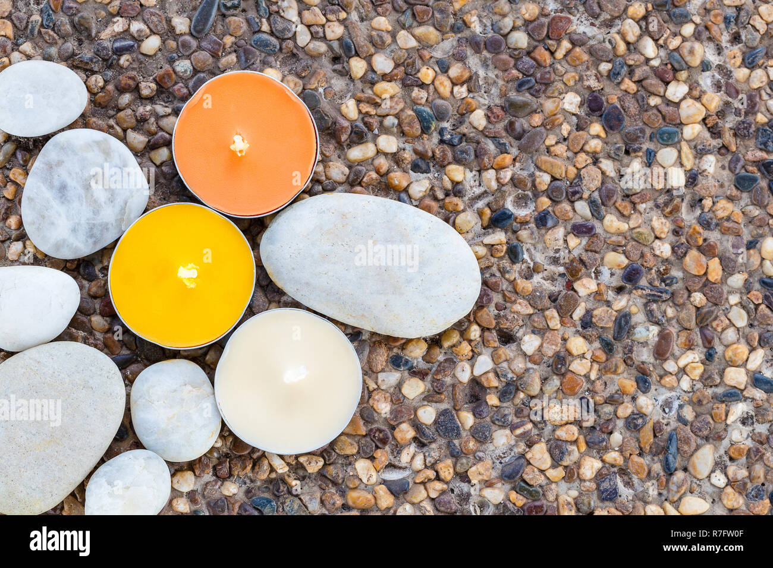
**Give me the range from the camera to the tealight candle holder located at (246,144).**
approx. 21.7 centimeters

**For the log: distance between the cream white candle located at (288,381) and the surface at (25,45)?**
approx. 11.5 centimeters

**Distance from camera to the rounded flat stone located at (371,264): does it exceed 10 centimeters?**
yes

**Could you estimate how far the yellow candle located at (181,275) is from the camera?**
approx. 21.4 centimeters

